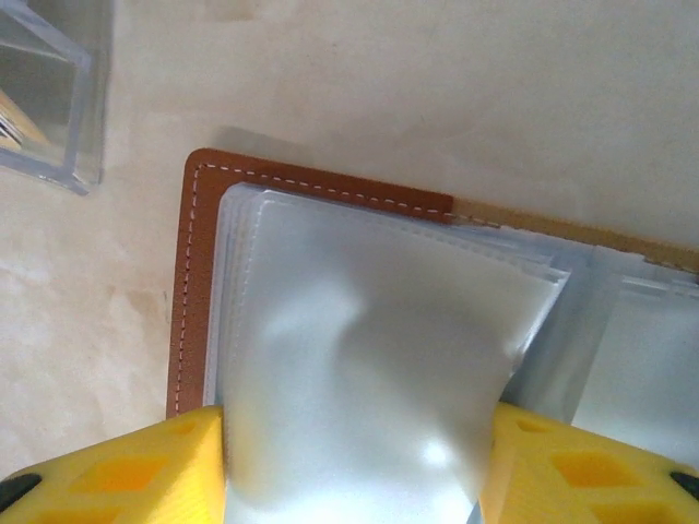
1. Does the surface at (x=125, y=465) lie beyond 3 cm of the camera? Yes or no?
Yes
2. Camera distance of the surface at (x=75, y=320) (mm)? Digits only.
125
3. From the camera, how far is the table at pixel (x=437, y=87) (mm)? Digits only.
83
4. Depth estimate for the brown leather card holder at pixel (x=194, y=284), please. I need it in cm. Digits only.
11
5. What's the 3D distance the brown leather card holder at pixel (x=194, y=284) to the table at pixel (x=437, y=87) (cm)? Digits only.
7
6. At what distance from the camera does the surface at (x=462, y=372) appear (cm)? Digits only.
8
